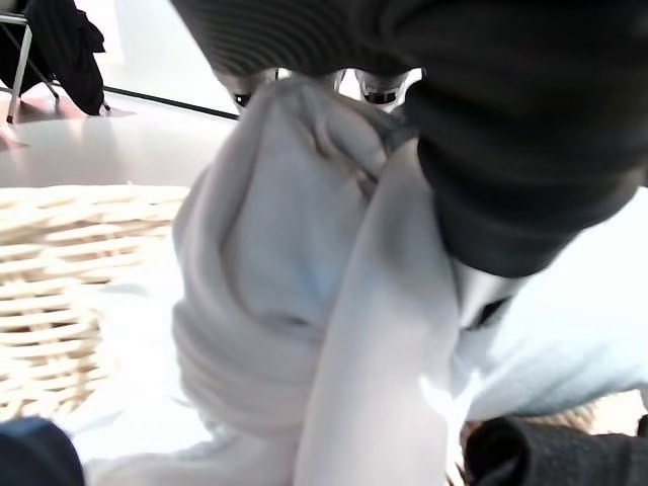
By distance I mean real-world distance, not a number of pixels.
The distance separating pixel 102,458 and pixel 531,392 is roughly 18 cm.
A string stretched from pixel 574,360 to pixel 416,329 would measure 9 cm.
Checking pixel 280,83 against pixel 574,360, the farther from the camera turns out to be pixel 574,360.
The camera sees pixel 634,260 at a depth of 13 cm.
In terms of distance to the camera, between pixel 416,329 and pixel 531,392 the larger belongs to pixel 531,392.
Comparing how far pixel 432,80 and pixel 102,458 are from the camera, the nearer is pixel 432,80.
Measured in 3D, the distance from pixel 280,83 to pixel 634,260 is 16 cm.
